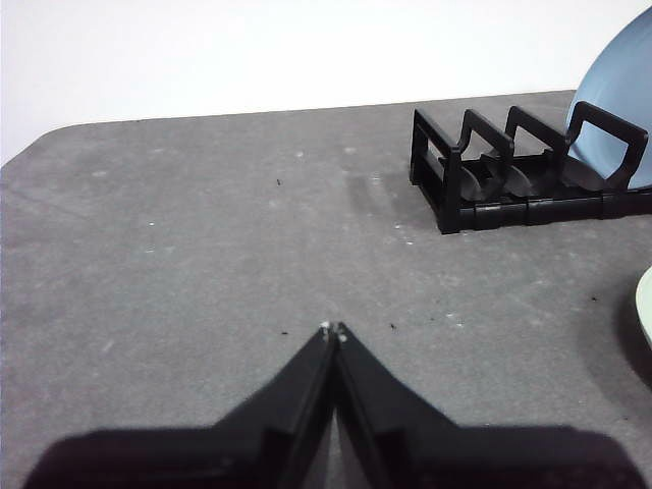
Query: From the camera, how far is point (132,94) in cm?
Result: 71.2
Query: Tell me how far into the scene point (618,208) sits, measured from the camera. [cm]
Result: 41.4
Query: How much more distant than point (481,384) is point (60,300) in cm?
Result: 7.9
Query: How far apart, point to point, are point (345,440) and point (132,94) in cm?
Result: 73.6
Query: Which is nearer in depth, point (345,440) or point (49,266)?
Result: point (345,440)
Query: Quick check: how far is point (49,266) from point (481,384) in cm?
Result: 34.5
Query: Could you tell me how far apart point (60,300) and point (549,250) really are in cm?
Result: 37.9
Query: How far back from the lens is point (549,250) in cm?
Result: 37.5
